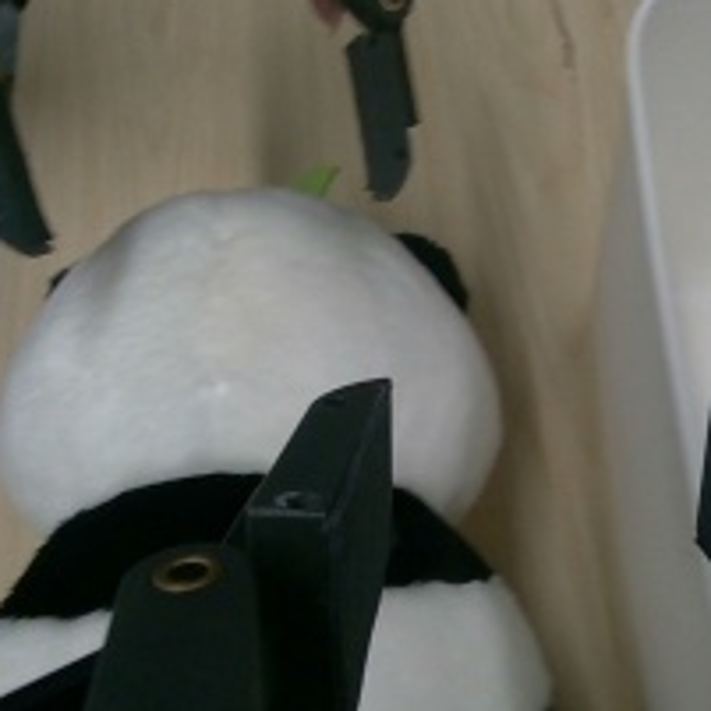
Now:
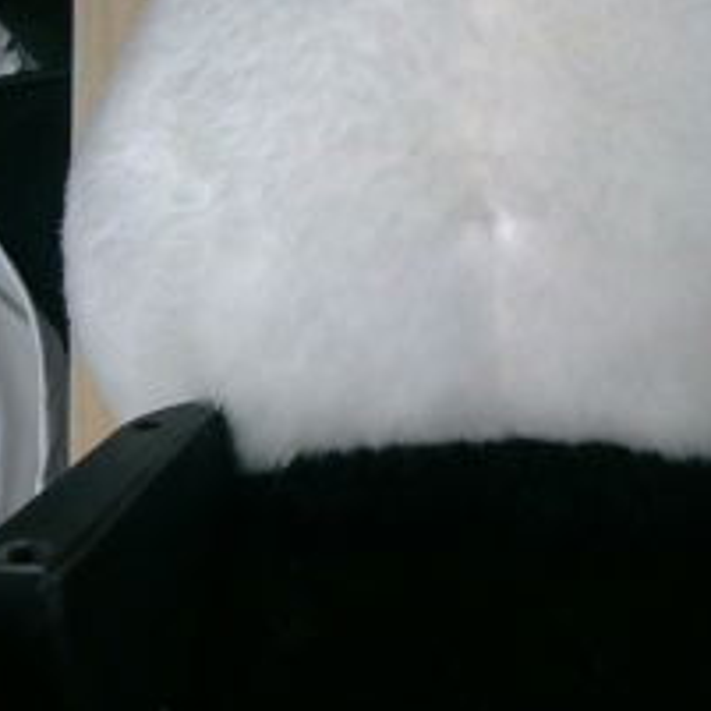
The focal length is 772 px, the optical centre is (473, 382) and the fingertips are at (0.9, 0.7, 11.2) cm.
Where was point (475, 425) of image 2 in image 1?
[202, 467]
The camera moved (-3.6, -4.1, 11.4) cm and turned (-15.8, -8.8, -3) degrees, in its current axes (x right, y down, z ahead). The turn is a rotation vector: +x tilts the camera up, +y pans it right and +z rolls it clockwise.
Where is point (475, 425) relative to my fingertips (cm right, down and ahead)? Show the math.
Same point in image 1: (202, 467)
Lens distortion: small
With the camera's turn undone = (202, 467) rotated by (15.8, 8.8, 3) degrees = (330, 242)
Disparity in y = 242 - 425 = -183 px
Pixels from centre = 242 - 382 = -140 px
Depth = (focal length × move down - pixels from centre × move ahead) / disparity = (772 × (-4.1) - (-140) × 11.4) / (-183) = (-3165.2 - (-1596)) / (-183) = -1569.2 / (-183) = 8.6 cm
Right of the camera = (x - centre x) × depth / focal length = (475 - 473) × 8.6 / 772 = 0.0 cm
Down from the camera = (y - centre y) × depth / focal length = (425 - 382) × 8.6 / 772 = 0.5 cm
Offset = (right, down, depth) - fingertips = (0.0, 0.5, 8.6) - (0.9, 0.7, 11.2) = (-0.9, -0.2, -2.6) cm
Between the fingers? yes
